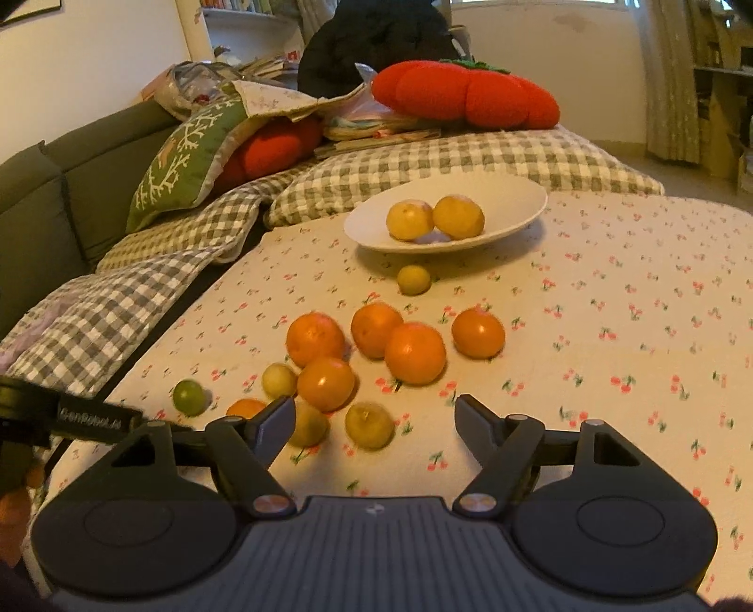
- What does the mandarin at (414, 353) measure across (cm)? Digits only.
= 3.7
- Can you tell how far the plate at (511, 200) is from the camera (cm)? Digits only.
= 34.2
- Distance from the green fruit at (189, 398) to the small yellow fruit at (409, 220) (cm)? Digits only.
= 25.2
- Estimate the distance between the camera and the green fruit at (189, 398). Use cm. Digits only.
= 23.5
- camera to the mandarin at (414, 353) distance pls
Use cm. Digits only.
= 20.2
